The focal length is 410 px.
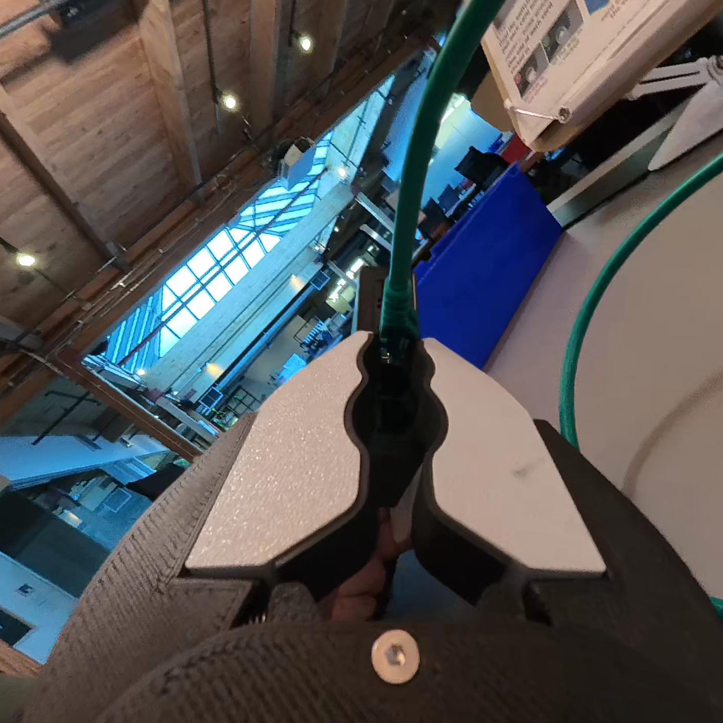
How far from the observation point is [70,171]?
3.866m

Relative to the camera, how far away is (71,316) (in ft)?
16.470

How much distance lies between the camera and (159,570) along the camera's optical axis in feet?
0.215

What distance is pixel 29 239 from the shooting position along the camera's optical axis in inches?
159.27

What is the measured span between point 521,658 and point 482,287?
402 mm

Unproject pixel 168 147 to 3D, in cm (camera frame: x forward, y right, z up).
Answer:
(463.3, -201.4, 228.4)

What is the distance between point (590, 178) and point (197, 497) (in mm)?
691

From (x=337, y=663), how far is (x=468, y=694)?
0.016m

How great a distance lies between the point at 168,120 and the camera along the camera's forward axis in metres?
4.284

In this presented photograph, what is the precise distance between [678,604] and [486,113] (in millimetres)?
2228

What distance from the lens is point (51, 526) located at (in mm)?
4883

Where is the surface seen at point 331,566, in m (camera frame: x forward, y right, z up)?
(0.070, -0.005, -0.035)

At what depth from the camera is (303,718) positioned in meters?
0.045

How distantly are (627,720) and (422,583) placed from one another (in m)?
0.206

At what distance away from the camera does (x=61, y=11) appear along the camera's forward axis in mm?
2415

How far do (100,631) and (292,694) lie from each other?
1.18 inches

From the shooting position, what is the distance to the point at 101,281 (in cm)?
512.8

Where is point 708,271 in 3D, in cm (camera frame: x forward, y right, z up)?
(21.0, 19.2, 5.0)
